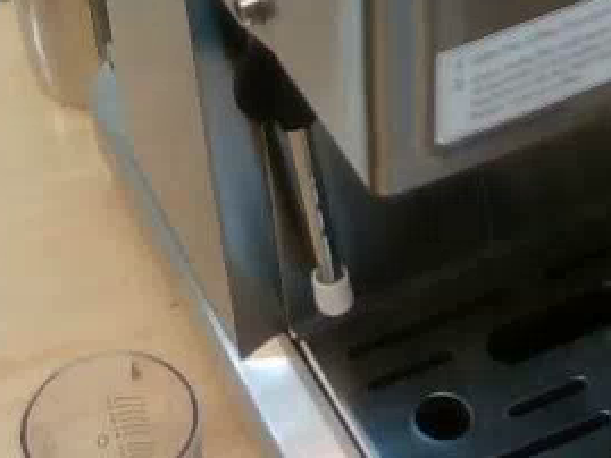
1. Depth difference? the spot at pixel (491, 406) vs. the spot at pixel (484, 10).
Estimated 19.6 cm.
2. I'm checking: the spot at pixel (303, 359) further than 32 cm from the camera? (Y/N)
Y
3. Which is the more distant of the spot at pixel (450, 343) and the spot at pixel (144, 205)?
The spot at pixel (144, 205), it's more distant.
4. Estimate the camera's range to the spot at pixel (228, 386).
Roughly 51.4 cm from the viewpoint.
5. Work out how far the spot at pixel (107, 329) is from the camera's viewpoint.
Approximately 57.2 cm.
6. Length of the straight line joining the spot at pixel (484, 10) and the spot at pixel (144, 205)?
Just about 30.8 cm.
